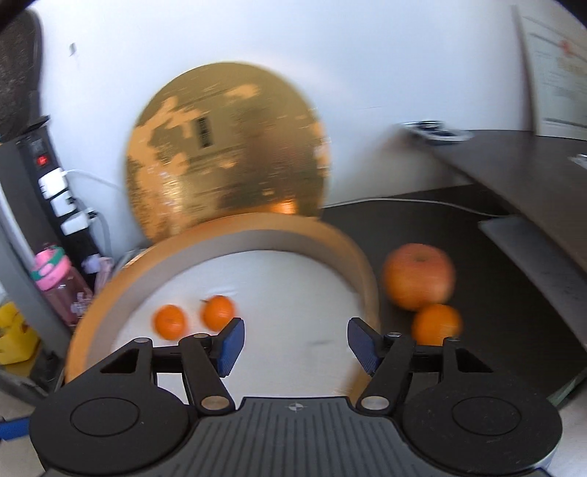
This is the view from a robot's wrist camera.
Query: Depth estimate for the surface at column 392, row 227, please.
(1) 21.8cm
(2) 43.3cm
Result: 2
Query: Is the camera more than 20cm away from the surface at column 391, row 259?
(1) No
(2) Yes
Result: 2
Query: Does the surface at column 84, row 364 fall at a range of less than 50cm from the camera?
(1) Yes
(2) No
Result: 1
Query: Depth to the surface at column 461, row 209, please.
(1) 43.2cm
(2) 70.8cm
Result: 1
